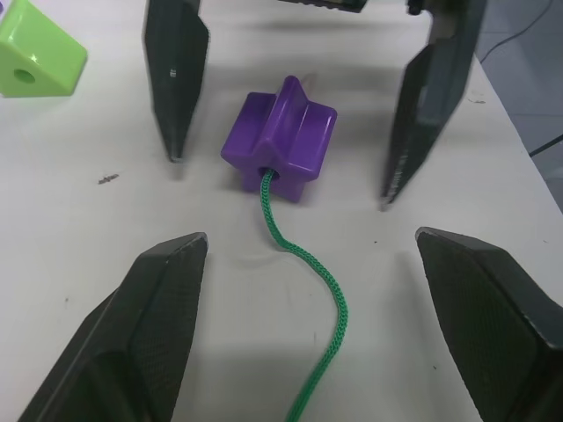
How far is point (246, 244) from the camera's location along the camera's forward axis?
117 mm

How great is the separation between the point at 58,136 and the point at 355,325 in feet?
0.459

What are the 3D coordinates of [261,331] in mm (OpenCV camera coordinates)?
(-6, 36, 103)

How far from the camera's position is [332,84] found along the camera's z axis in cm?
15.8

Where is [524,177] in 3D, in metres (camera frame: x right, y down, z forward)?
(0.095, -0.013, 0.133)

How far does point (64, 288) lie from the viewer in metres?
0.110

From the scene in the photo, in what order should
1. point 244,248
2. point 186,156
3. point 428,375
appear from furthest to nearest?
point 186,156 > point 244,248 > point 428,375

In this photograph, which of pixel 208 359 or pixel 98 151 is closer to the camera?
pixel 208 359

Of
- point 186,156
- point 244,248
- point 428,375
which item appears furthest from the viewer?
point 186,156

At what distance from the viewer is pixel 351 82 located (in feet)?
0.521

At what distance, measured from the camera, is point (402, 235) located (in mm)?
119

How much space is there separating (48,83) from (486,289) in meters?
0.180

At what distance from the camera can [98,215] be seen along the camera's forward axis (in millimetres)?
124

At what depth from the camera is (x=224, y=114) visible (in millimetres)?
148

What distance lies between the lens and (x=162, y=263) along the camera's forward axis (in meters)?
0.074

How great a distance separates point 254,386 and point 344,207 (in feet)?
0.214

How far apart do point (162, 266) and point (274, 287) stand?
0.151 feet

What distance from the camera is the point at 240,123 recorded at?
11.6 centimetres

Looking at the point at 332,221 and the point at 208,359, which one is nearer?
the point at 208,359

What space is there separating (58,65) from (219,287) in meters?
0.126

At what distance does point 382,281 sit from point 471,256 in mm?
40

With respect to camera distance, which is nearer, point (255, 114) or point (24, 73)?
point (255, 114)

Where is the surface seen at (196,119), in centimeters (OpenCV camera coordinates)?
(-3.6, -3.9, 14.7)
